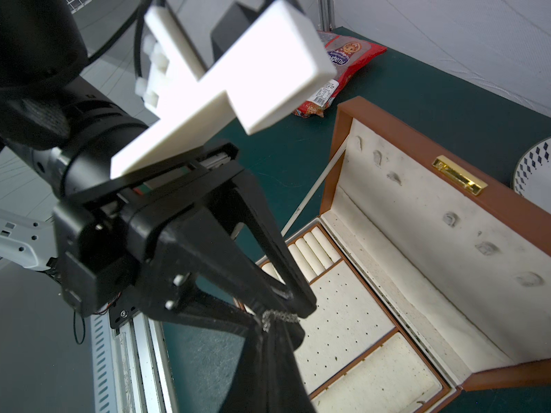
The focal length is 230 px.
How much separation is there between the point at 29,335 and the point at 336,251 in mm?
640

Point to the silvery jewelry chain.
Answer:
(278, 317)

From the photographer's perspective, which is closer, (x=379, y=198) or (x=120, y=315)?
(x=379, y=198)

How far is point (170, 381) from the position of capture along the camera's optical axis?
0.363 m

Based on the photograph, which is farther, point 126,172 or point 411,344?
point 411,344

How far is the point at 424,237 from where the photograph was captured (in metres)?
0.238

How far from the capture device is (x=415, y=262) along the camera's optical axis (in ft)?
0.886

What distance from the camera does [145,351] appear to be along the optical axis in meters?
0.390

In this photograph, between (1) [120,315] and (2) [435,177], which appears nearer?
(2) [435,177]

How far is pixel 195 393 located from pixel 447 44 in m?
0.754

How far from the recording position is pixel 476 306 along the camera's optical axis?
0.231m

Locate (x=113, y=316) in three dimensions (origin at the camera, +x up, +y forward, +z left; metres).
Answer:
(-0.190, 0.421, 0.303)

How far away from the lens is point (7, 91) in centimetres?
9.9

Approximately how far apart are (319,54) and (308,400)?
8.7cm

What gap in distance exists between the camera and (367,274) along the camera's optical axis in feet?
1.023

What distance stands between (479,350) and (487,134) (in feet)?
1.171

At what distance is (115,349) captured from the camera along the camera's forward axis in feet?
1.318

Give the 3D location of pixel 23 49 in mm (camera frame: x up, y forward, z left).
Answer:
(65, 95, 112)
